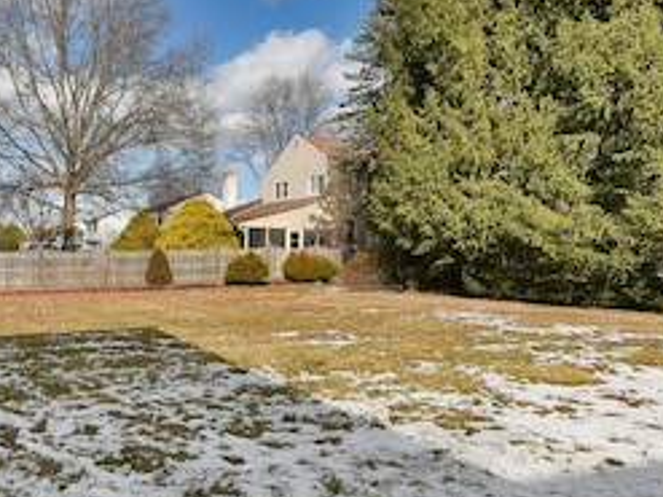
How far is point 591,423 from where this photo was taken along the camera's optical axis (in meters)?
6.32

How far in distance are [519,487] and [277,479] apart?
5.15 feet

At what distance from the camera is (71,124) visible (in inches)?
977

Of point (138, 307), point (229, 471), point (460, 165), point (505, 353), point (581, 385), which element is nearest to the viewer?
point (229, 471)

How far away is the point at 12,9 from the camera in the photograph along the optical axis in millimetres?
23525

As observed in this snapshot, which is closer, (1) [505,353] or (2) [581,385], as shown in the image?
(2) [581,385]

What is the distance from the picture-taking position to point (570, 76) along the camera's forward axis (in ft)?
54.9

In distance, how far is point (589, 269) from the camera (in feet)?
54.3

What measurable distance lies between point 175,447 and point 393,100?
17393mm

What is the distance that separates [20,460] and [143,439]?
1017 mm

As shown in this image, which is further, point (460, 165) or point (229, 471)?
point (460, 165)

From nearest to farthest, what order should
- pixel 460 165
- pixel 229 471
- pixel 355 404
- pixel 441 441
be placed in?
1. pixel 229 471
2. pixel 441 441
3. pixel 355 404
4. pixel 460 165

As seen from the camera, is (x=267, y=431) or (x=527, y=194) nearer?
(x=267, y=431)

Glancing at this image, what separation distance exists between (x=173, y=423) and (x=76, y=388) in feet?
5.63

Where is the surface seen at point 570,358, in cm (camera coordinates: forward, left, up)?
(957, -295, -146)

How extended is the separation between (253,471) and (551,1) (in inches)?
641

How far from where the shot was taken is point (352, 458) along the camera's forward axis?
5.02 m

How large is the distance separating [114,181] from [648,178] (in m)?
18.7

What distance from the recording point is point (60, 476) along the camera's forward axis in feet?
13.8

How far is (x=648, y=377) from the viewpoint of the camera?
27.9ft

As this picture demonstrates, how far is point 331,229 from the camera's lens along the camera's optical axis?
29781 mm

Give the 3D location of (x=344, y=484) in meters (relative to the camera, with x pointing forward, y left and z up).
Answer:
(4.48, -0.03, -1.58)

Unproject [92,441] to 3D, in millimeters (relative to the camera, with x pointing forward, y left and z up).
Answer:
(4962, 1948, -1565)
